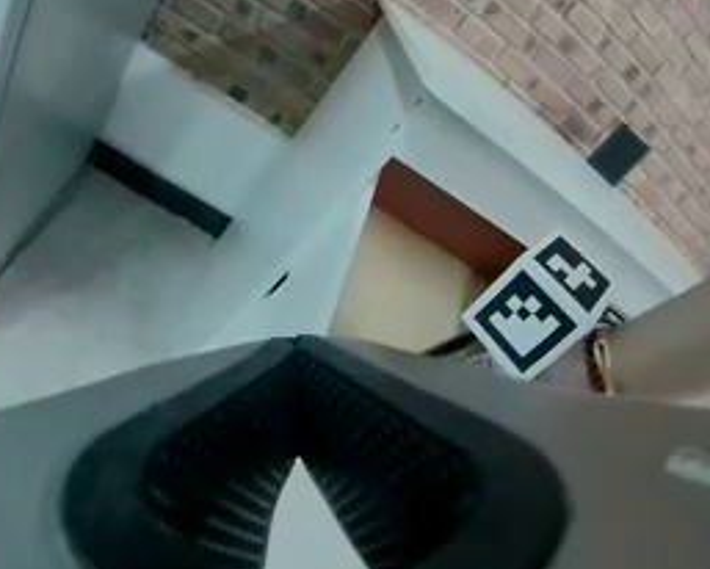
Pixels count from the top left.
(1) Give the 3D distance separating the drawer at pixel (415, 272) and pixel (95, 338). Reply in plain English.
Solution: The drawer at pixel (415, 272) and pixel (95, 338) sit about 606 millimetres from each other.
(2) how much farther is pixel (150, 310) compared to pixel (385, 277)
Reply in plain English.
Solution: Relative to the camera, pixel (150, 310) is deeper than pixel (385, 277) by 299 millimetres.
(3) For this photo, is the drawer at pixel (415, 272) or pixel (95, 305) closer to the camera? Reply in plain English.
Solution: When the drawer at pixel (415, 272) and pixel (95, 305) are compared by distance to the camera, the closer is the drawer at pixel (415, 272).
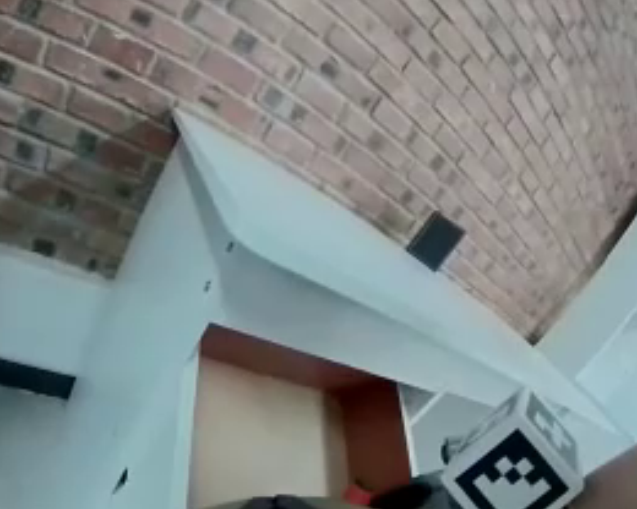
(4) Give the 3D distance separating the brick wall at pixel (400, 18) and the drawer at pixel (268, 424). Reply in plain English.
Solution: The brick wall at pixel (400, 18) and the drawer at pixel (268, 424) sit about 844 millimetres from each other.
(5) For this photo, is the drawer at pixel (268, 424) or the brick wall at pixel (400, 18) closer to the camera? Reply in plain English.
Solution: When the drawer at pixel (268, 424) and the brick wall at pixel (400, 18) are compared by distance to the camera, the closer is the drawer.
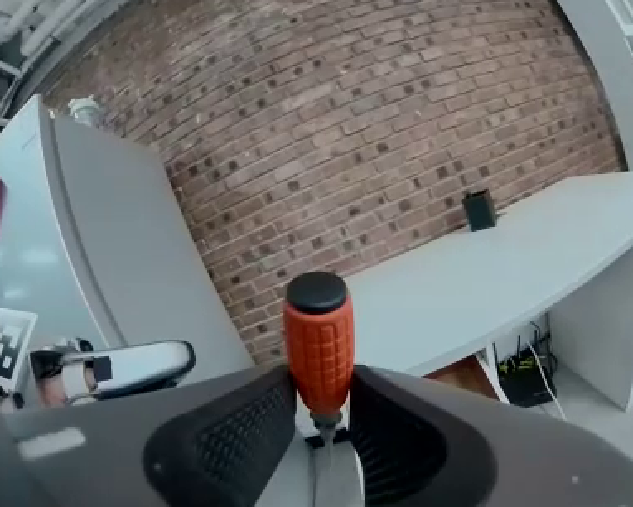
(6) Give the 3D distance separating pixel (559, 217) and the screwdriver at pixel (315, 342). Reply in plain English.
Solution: Pixel (559, 217) and the screwdriver at pixel (315, 342) sit about 860 millimetres from each other.
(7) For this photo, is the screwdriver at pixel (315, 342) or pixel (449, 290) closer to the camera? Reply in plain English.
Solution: When the screwdriver at pixel (315, 342) and pixel (449, 290) are compared by distance to the camera, the closer is the screwdriver at pixel (315, 342).
